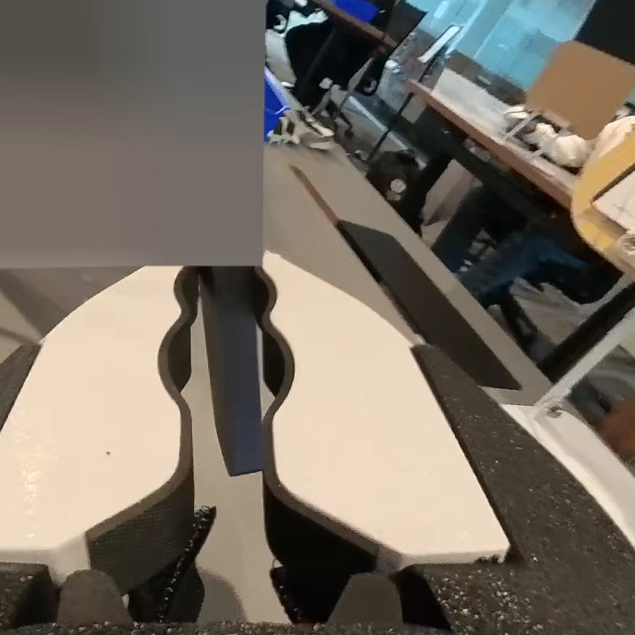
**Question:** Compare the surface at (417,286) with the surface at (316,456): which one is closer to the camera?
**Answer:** surface at (316,456)

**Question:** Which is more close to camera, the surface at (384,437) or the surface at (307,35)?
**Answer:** surface at (384,437)

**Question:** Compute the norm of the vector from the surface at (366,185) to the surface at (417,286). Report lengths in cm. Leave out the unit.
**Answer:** 27.0

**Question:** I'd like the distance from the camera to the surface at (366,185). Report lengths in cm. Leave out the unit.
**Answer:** 82.9

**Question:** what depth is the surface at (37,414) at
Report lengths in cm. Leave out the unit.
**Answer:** 7.5

